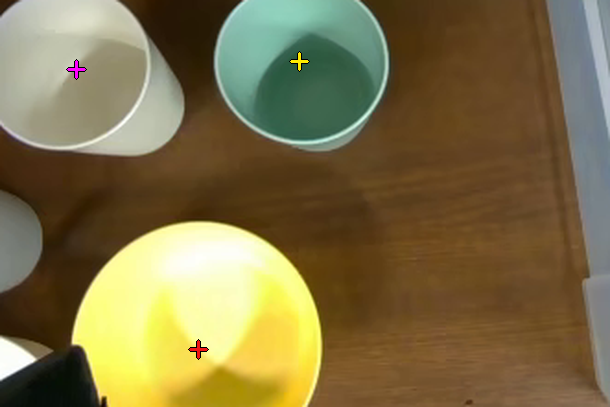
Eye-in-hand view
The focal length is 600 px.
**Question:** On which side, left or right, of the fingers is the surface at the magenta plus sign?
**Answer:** left

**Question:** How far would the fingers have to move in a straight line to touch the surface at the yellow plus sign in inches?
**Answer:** 10.8 in

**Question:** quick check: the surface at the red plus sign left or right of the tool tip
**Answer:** left

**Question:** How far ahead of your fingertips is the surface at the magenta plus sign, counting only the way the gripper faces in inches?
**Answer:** 9.6 in

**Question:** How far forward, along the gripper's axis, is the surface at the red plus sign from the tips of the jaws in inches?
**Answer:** 7.1 in

